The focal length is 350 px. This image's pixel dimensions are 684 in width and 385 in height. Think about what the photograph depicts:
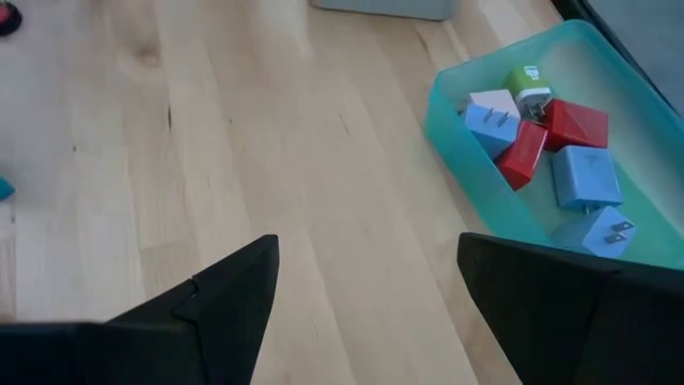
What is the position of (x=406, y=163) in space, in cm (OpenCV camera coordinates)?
(6.5, -2.7, 34.2)

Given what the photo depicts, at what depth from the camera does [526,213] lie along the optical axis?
25.9 cm

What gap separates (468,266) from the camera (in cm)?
10.2

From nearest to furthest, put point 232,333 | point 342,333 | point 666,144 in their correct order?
point 232,333 < point 342,333 < point 666,144

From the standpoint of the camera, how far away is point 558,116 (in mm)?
340

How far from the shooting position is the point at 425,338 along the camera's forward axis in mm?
284

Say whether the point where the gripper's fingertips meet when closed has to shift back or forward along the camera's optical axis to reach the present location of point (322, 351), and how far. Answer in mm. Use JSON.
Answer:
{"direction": "forward", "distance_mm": 166}

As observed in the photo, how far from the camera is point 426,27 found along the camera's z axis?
0.408m

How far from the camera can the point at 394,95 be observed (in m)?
0.369

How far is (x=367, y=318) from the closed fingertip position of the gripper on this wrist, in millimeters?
198

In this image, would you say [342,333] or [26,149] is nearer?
[342,333]

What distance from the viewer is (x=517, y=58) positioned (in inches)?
13.50

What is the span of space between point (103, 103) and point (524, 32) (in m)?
0.475

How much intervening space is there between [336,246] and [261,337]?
0.217 meters

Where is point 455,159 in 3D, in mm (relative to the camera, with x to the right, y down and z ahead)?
(107, -28, 321)

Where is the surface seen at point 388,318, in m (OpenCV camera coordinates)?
(0.040, 0.106, 0.288)

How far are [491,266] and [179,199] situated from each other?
289mm

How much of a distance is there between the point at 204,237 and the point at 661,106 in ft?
1.389

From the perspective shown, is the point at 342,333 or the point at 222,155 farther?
the point at 222,155

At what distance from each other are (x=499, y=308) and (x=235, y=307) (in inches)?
2.49

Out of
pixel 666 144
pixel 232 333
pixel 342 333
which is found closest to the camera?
pixel 232 333

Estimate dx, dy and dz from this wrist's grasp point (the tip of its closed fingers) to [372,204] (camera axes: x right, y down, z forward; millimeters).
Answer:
(19, -5, 214)

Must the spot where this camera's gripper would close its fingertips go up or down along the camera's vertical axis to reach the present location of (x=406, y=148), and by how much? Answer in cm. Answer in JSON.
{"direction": "up", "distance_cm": 6.1}

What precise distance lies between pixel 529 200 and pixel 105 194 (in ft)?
1.298

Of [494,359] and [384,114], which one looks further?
[384,114]

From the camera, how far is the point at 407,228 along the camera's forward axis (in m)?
0.317

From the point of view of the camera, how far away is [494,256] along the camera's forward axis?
87 mm
